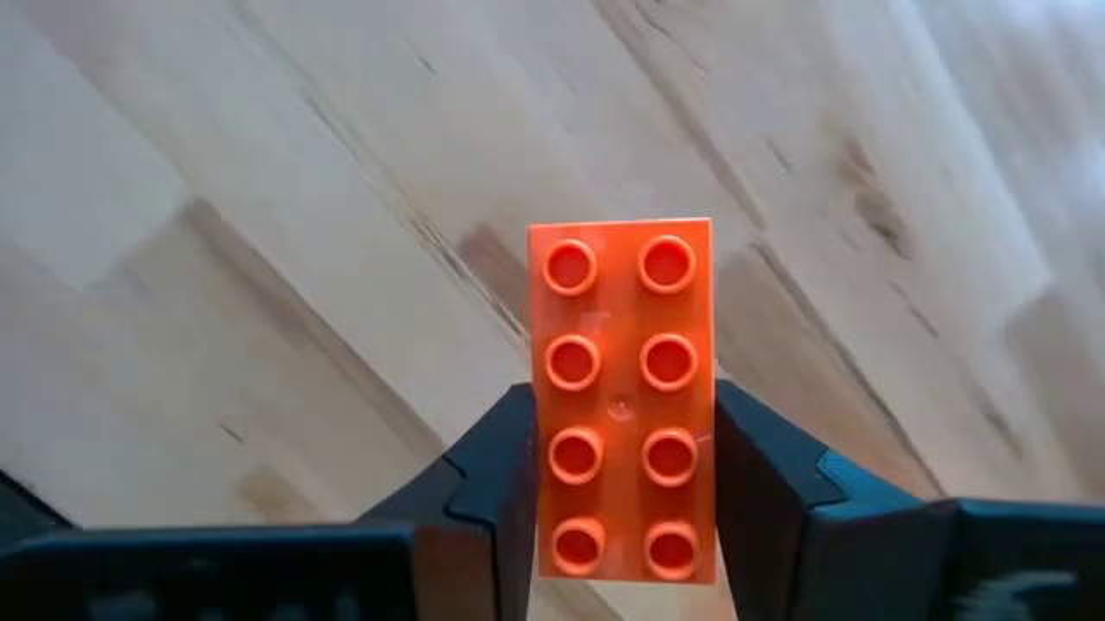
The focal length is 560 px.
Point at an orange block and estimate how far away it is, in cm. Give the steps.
Pixel: (618, 273)
Opposite edges: (619, 222), (628, 578)
Apparent size = √((628 − 619)² + (578 − 222)²) = 356 px
Physical size ≈ 6.1 cm
Distance from the camera = focal length × physical size / apparent size = 560 × 6.1 / 356 = 9.6 cm
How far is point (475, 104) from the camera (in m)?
0.165
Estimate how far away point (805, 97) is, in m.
0.188
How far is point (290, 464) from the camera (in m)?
0.171
